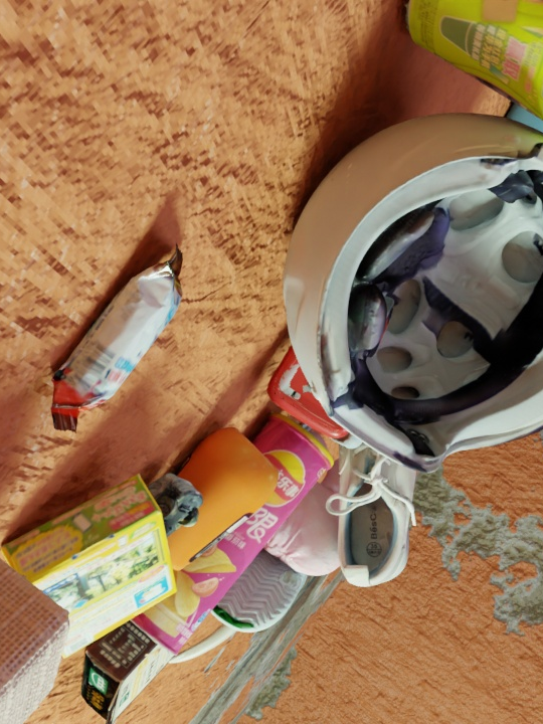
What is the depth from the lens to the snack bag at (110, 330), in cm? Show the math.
Opposite edges: (181, 258), (53, 423)
Actual span across the line of sight ~ 10.1 cm
Apparent span = sqrt((181 - 53)**2 + (423 - 258)**2) = 209 px
Focal length ~ 920 px
Depth = focal length * actual span / apparent span = 920 * 10.1 / 209 = 44.5 cm
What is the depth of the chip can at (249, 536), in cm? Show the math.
Opposite edges: (310, 430), (152, 639)
Actual span across the line of sight ~ 22.3 cm
Apparent span = sqrt((310 - 152)**2 + (639 - 430)**2) = 262 px
Depth = focal length * actual span / apparent span = 920 * 22.3 / 262 = 78.3 cm
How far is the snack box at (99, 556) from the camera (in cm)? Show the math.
Opposite edges: (12, 568), (151, 492)
Actual span across the line of sight ~ 9.8 cm
Apparent span = sqrt((151 - 12)**2 + (568 - 492)**2) = 158 px
Depth = focal length * actual span / apparent span = 920 * 9.8 / 158 = 57.1 cm
